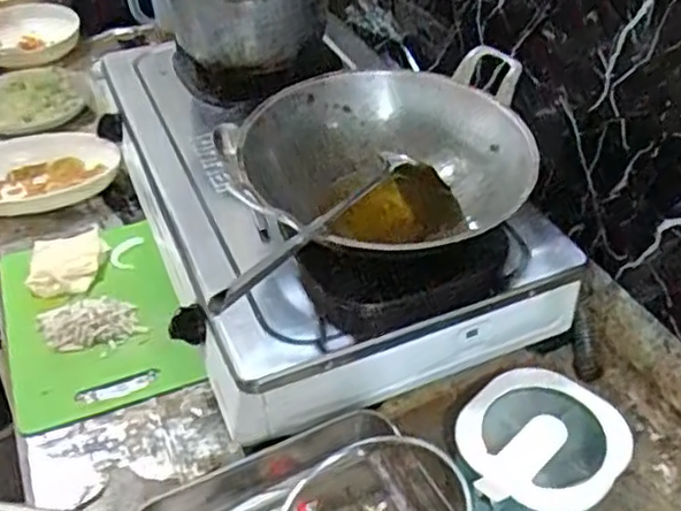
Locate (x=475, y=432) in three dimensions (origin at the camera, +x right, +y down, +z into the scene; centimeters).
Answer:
(11.9, 15.6, 65.4)

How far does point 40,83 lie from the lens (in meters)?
1.32

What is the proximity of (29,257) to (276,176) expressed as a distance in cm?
37.9

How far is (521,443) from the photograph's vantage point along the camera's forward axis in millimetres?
644

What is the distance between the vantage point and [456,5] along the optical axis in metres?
0.94

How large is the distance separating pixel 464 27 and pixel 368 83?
195 mm

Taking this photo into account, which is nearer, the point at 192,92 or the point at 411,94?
the point at 411,94

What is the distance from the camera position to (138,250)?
3.224 ft

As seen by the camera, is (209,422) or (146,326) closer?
(209,422)

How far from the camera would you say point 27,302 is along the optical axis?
36.29 inches

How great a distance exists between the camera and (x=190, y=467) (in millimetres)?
741

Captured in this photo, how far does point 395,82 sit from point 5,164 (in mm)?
624

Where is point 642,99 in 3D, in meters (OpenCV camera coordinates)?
(0.277, -0.143, 0.673)

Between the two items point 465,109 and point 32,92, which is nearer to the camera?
point 465,109

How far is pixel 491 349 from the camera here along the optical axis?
78.1 cm

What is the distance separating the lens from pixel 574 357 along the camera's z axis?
839mm

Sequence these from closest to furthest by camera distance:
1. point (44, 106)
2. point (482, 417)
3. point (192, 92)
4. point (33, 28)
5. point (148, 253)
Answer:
point (482, 417), point (148, 253), point (192, 92), point (44, 106), point (33, 28)

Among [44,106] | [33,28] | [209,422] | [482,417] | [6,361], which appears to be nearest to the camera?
[482,417]

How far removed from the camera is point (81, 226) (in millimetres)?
1045

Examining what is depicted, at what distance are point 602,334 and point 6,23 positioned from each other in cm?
134.5

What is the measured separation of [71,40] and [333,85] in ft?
2.77

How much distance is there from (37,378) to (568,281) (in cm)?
57.8

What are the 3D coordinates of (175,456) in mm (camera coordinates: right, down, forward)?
(-163, 198, 751)
